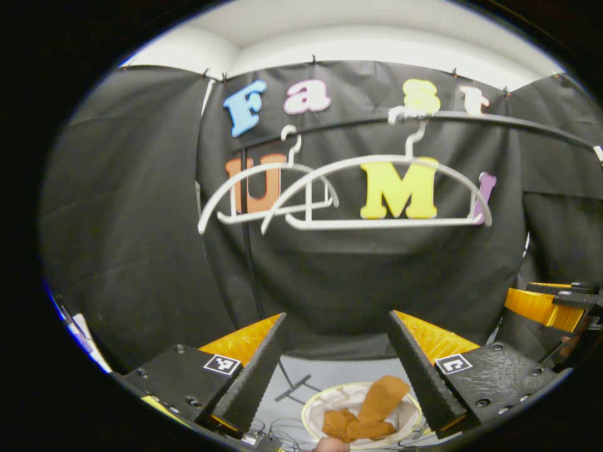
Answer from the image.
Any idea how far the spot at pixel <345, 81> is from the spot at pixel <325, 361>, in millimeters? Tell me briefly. I'd say 1760 mm.
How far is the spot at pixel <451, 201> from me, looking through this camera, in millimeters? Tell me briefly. I'd estimate 620 mm.
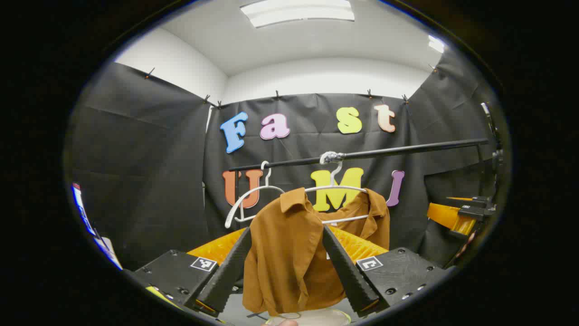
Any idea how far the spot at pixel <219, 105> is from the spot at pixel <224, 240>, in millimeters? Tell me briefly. I'd say 1382 mm.
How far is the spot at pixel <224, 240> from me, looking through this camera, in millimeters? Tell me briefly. I'd estimate 107 mm.
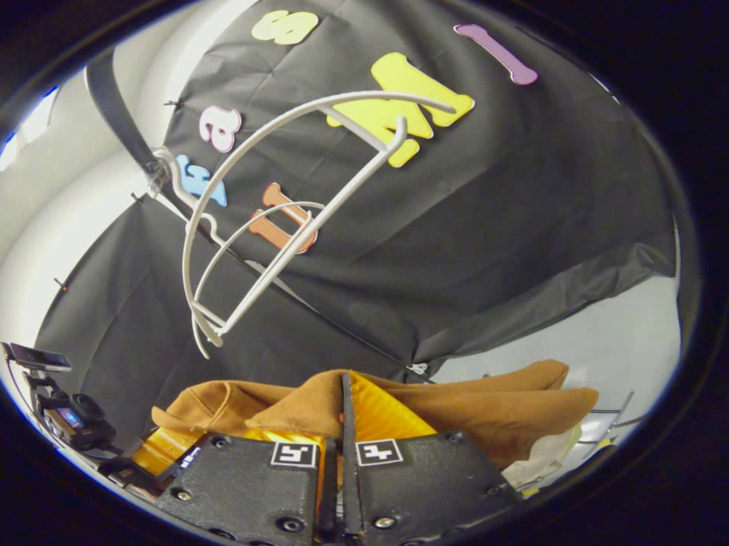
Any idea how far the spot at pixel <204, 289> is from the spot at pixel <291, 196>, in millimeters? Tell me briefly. I'd say 552 mm.
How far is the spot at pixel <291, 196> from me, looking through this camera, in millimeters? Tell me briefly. I'd estimate 793 mm.
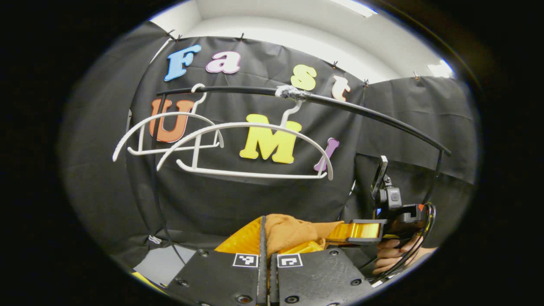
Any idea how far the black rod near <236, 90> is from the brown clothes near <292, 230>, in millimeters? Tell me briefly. I'd say 273 mm.
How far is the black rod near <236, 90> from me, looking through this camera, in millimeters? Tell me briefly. I'd estimate 245 mm.
